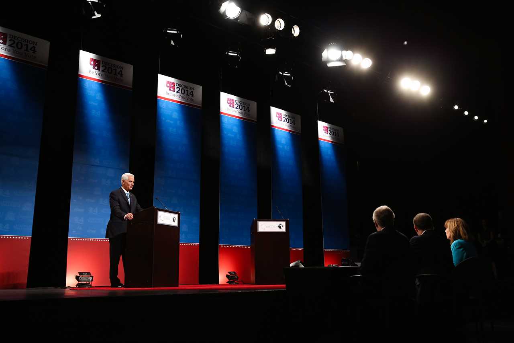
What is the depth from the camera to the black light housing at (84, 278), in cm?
482.4
